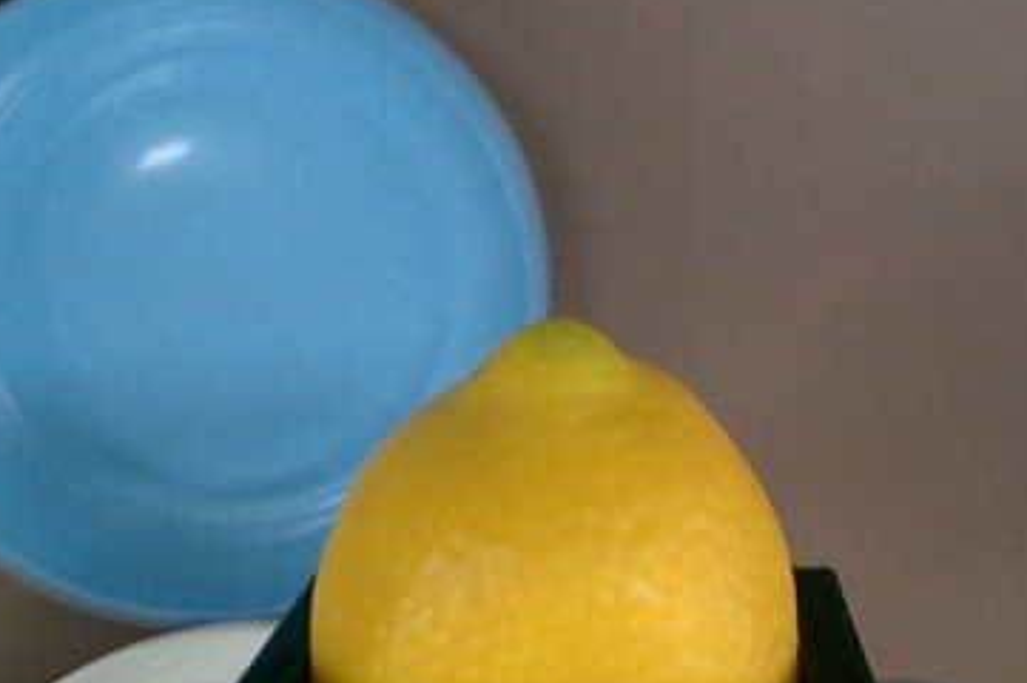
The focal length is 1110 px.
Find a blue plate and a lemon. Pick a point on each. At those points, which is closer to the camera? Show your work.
Blue plate: pixel (197, 217), depth ≈ 33.4 cm
Lemon: pixel (553, 638), depth ≈ 11.3 cm
Depths: 11.3 < 33.4
Closer: lemon
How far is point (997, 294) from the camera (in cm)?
36.5
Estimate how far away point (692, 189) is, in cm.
35.6
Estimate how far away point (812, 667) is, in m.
0.128
